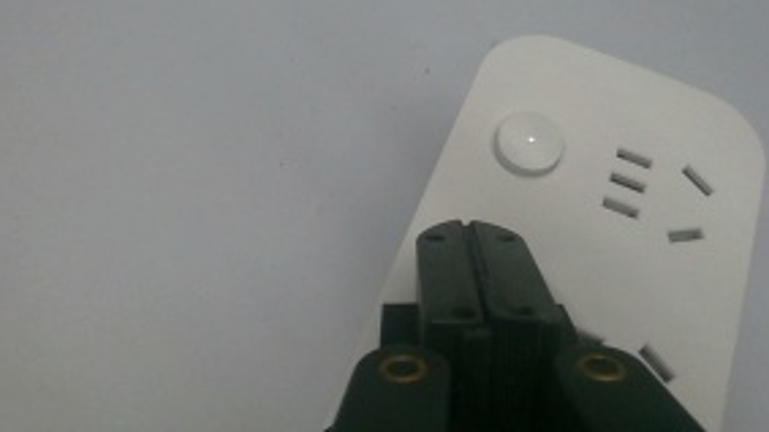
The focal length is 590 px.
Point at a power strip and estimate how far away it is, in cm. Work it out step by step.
Position in the image: (601, 158)
Endpoints: (440, 160), (744, 276)
Size in pixels = √((744 - 440)² + (276 - 160)²) = 325 px
Physical size ≈ 6.7 cm
Distance from the camera = focal length · physical size / size in pixels = 590 · 6.7 / 325 = 12.2 cm
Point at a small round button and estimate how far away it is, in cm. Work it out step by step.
Position in the image: (528, 137)
Endpoints: (495, 144), (563, 144)
Size in pixels = 563 - 495 = 68 px
Physical size ≈ 1.5 cm
Distance from the camera = focal length · physical size / size in pixels = 590 · 1.5 / 68 = 13.0 cm
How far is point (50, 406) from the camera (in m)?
0.131
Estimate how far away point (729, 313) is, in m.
0.117
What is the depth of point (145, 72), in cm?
16.4
